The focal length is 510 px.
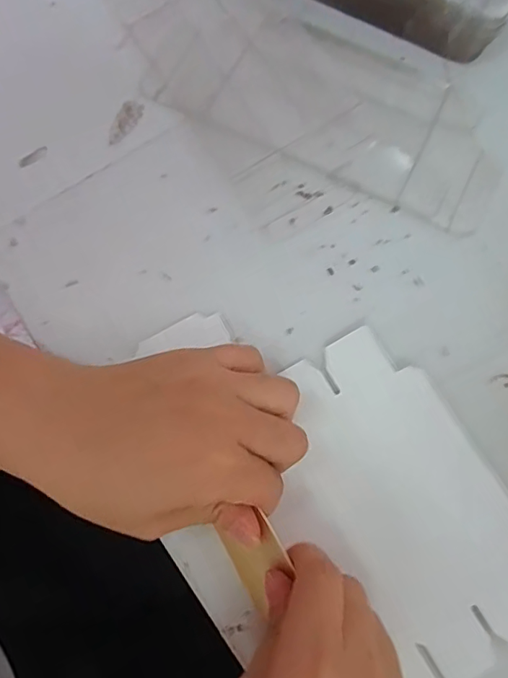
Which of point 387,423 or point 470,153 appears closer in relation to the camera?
point 387,423

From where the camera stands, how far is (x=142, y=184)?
0.930 feet

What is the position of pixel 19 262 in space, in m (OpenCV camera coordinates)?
(-0.122, -0.039, 0.266)

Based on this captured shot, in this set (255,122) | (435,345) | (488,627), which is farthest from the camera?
(255,122)

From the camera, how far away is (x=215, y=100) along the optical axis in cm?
29.5

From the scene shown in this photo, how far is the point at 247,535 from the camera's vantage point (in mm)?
214

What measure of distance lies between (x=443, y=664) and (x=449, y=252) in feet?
0.654

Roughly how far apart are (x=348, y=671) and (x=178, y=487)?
83 mm

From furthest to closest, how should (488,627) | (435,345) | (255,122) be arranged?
(255,122) > (435,345) > (488,627)

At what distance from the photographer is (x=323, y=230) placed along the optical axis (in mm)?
278

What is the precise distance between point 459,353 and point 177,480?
161mm

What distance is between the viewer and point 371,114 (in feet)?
0.960

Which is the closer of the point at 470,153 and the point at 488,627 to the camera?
the point at 488,627

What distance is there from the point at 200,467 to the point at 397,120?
22.5cm

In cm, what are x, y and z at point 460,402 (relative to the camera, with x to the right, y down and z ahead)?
(10.3, 3.3, 25.7)

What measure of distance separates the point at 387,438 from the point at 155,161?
193 mm

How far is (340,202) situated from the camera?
0.283m

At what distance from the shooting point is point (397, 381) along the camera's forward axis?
0.252 metres

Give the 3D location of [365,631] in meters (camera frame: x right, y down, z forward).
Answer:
(0.040, 0.107, 0.182)

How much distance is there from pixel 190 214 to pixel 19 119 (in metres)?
0.113

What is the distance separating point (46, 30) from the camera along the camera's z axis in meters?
0.310

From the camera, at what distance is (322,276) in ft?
0.892

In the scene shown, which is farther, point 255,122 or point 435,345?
point 255,122
